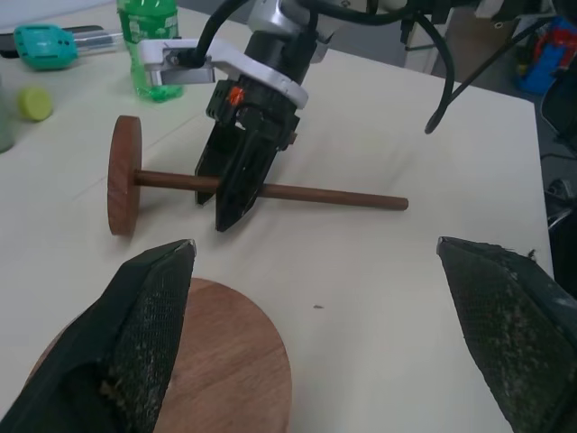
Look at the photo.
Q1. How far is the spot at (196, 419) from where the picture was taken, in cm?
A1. 18.0

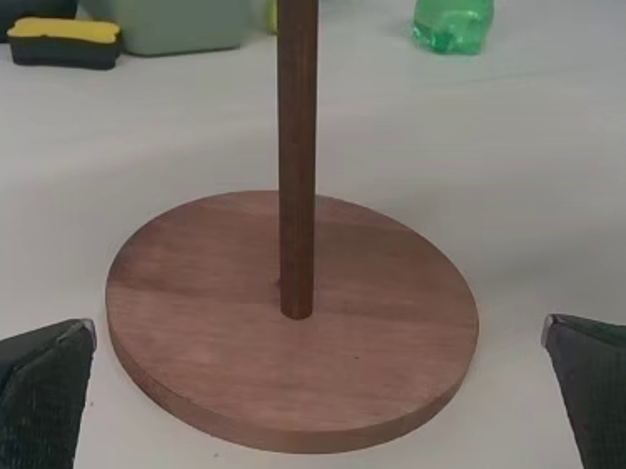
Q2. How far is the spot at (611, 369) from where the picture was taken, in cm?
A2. 8.6

